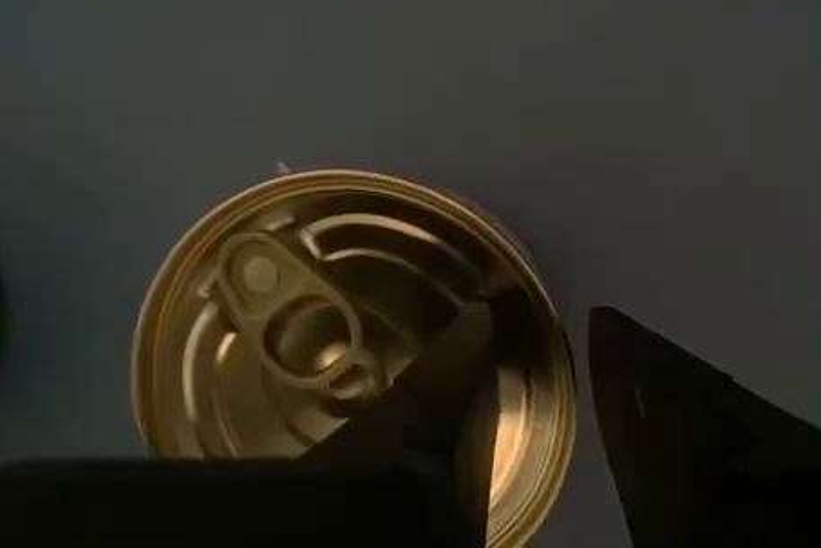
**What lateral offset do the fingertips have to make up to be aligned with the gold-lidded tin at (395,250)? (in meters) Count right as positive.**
-0.029

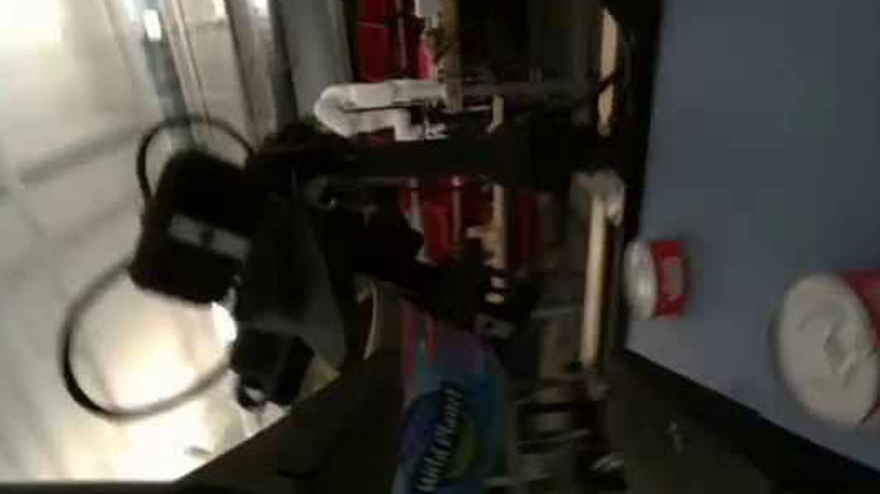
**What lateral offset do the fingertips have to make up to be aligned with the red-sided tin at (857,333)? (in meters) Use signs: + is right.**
+0.185

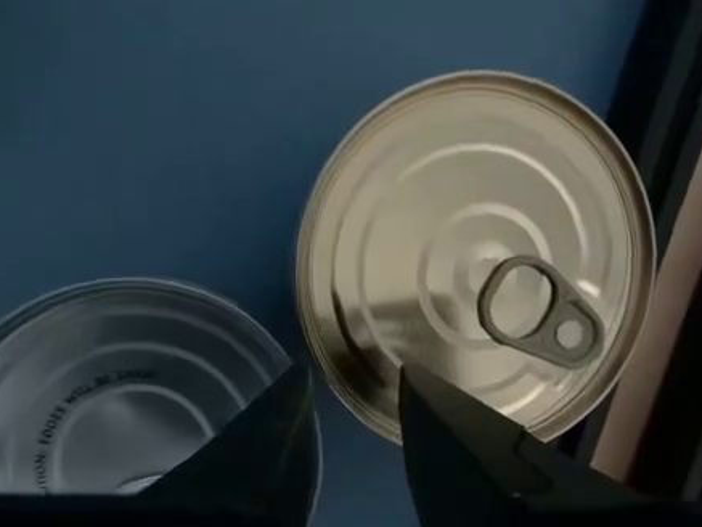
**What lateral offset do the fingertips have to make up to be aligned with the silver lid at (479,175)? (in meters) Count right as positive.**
+0.029

